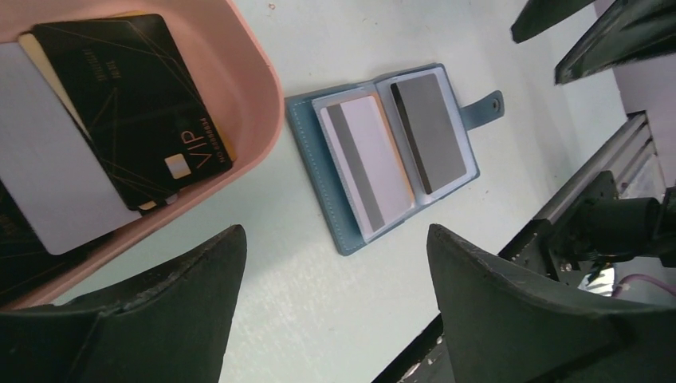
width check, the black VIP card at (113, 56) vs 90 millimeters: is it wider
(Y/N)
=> N
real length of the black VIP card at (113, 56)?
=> 84 millimeters
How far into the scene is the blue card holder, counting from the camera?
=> 279 millimeters
